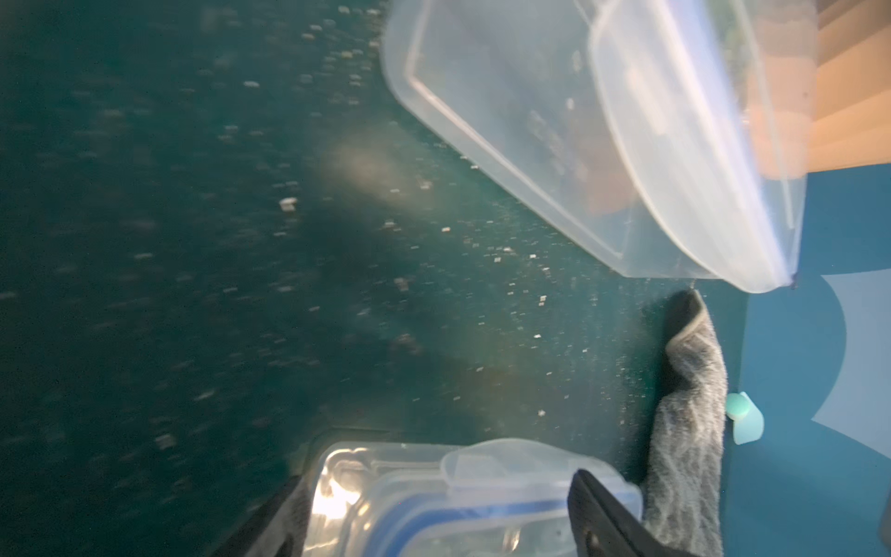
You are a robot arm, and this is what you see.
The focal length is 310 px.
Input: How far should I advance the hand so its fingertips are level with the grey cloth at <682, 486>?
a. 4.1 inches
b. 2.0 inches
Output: a
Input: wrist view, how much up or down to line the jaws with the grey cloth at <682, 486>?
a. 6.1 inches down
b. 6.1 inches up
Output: a
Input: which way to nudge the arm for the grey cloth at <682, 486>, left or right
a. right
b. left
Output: a
